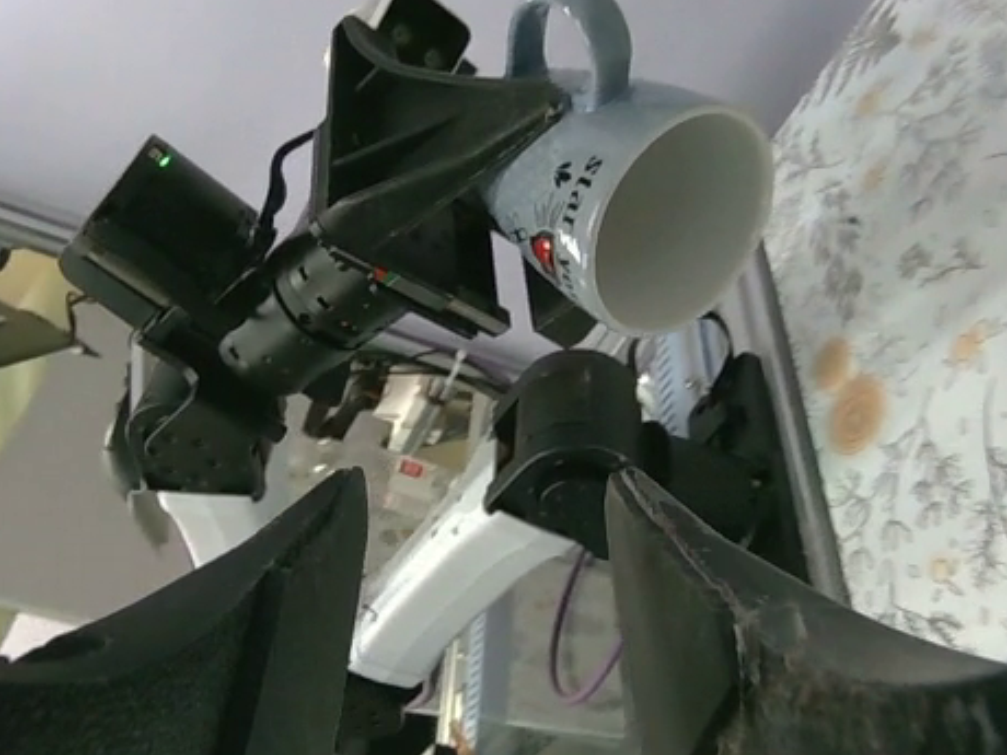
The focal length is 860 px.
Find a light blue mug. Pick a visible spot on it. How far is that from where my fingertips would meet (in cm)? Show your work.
Where the fingertips would meet: at (487, 484), depth ≈ 14.9 cm
Light blue mug: at (638, 204), depth ≈ 25.6 cm
Ahead = object depth - fingertip depth = 25.6 - 14.9 = 10.7 cm
Right of the fingertips ≈ 4.4 cm
Down from the fingertips ≈ -7.0 cm
Straight-line distance = sqrt(ahead^2 + right^2 + down^2) = sqrt(10.7^2 + 4.4^2 + (-7.0)^2) = 13.5 cm
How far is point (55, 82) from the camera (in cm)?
64.1
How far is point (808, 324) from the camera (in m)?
0.47
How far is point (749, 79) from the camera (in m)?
0.61
